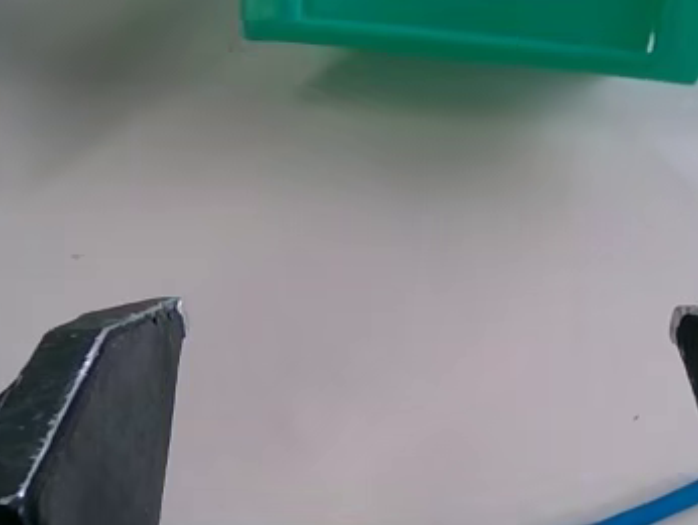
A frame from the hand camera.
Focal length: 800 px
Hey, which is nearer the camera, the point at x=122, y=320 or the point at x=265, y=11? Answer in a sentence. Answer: The point at x=122, y=320 is closest.
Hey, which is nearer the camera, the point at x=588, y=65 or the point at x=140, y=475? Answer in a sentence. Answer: The point at x=140, y=475 is closest.
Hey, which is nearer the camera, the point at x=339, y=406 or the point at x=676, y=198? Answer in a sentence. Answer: The point at x=339, y=406 is closest.
